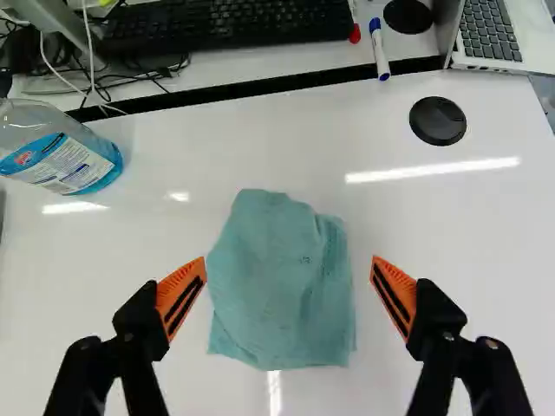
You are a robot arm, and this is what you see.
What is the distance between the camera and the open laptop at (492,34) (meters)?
0.34 m
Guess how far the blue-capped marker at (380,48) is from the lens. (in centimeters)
34 cm
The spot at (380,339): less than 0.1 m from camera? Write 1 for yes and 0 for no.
0
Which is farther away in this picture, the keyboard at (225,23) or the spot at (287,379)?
The keyboard at (225,23)
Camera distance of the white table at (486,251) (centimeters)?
29 cm
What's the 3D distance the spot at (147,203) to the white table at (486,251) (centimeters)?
51 cm
